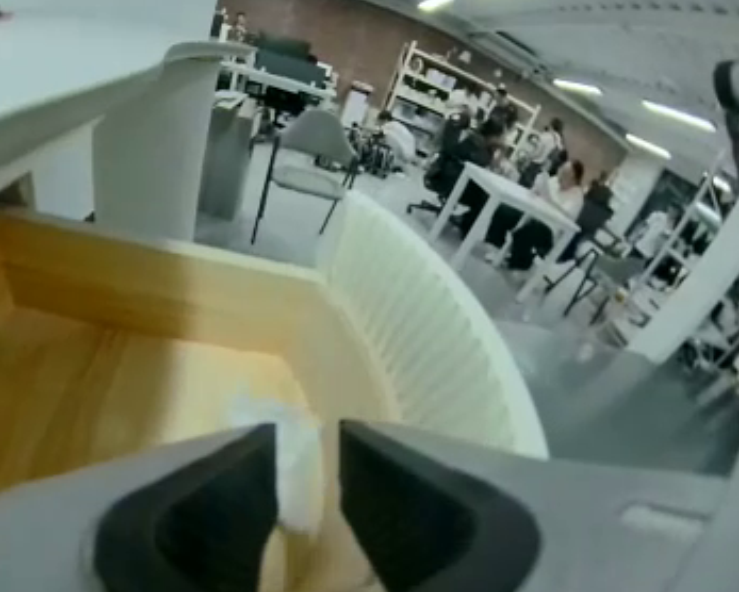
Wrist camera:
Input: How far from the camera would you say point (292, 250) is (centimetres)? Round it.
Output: Point (292, 250) appears at a camera distance of 185 cm.
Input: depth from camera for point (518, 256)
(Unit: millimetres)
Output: In camera coordinates, point (518, 256) has a depth of 2918 mm.
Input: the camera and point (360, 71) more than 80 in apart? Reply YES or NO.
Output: YES.
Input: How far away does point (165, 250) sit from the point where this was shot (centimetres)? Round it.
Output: From the viewpoint of this photo, point (165, 250) is 18 cm away.
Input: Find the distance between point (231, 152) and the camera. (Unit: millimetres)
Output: From the lens, point (231, 152) is about 1542 mm away.
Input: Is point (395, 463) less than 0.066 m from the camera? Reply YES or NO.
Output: NO.
